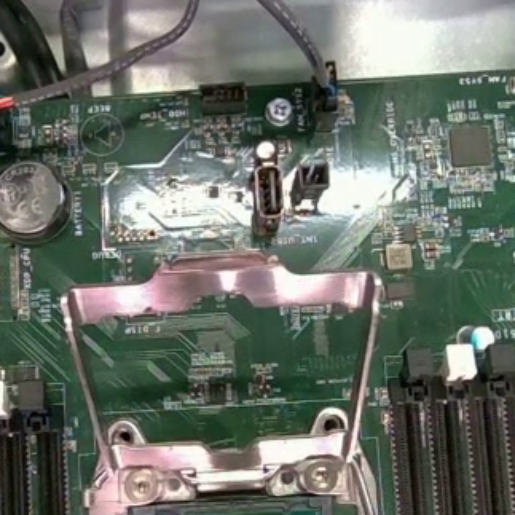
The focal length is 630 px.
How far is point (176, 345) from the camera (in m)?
0.172
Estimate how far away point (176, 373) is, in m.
0.171
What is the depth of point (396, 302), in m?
0.171
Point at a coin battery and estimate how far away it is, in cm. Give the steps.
Pixel: (21, 196)
Edges: (0, 174), (58, 233)
Span in pixels = √((58 − 0)² + (233 − 174)²) = 83 px
True span ≈ 2.2 cm
Depth = focal length × true span / span in pixels = 630 × 2.2 / 83 = 16.7 cm
